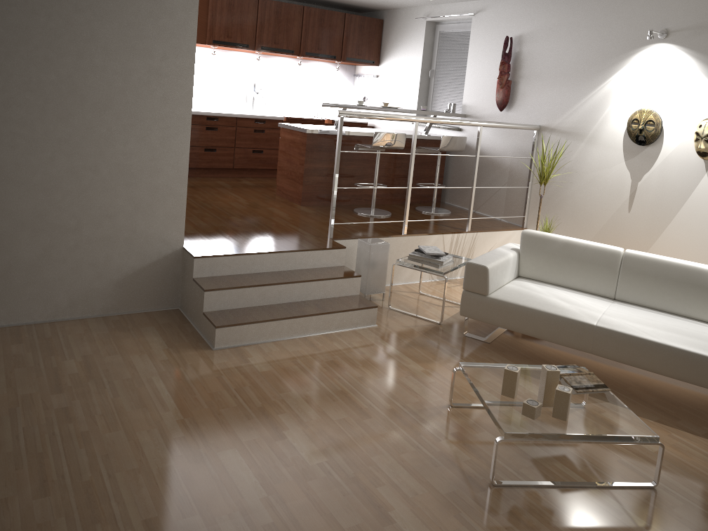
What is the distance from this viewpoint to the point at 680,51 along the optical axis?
469cm

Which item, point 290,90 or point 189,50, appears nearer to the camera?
point 189,50

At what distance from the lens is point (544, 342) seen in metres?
4.56

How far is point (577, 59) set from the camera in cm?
551

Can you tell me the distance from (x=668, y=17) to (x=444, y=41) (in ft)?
9.76

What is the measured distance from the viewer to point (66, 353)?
12.1ft

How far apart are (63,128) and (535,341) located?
3.50 m

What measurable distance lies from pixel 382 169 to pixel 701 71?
3.20 meters

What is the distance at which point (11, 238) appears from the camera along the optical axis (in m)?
3.81

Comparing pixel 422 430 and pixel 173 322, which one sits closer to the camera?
pixel 422 430

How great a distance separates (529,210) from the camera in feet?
20.3

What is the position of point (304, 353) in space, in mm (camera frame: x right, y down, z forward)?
(-313, 541, 4006)

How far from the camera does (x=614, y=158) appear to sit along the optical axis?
209 inches

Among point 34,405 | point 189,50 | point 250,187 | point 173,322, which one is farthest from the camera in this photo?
point 250,187

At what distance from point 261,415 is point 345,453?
1.65 ft

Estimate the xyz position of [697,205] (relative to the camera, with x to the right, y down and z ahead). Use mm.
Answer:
(2674, -462, 4758)

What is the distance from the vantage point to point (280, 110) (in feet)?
27.2

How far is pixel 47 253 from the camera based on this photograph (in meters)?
3.95

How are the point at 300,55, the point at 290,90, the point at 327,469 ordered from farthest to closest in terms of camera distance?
the point at 290,90, the point at 300,55, the point at 327,469

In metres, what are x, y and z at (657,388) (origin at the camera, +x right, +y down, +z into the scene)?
(1.89, 0.76, 4.00)

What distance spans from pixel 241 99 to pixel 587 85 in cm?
439

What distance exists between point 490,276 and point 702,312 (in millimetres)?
1358

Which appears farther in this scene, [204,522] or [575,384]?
[575,384]
